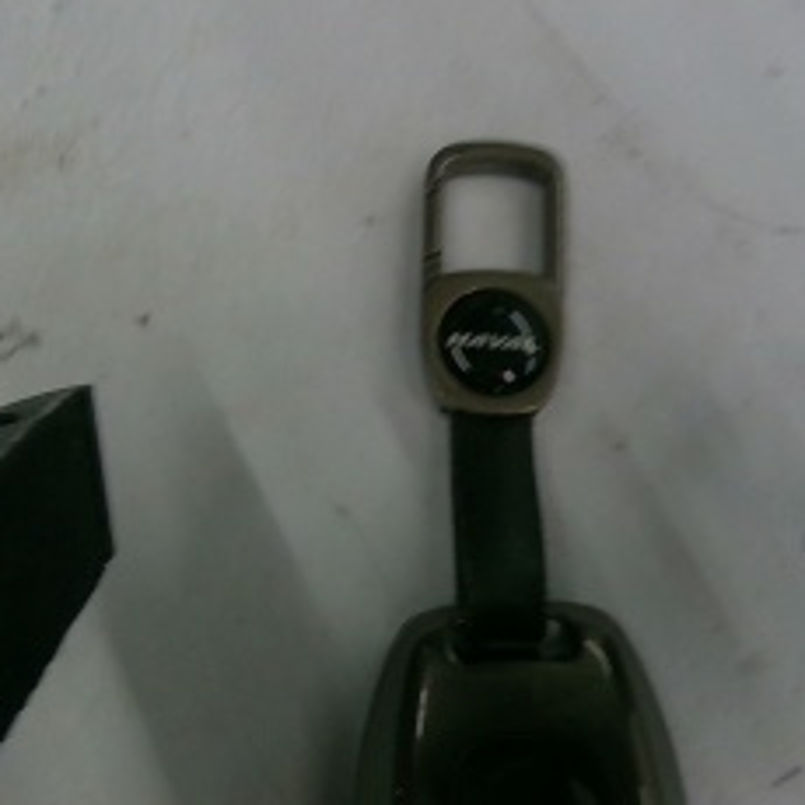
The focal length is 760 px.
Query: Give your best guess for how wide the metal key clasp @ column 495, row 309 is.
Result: 0.019 m
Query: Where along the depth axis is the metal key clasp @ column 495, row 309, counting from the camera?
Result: 0.106 m
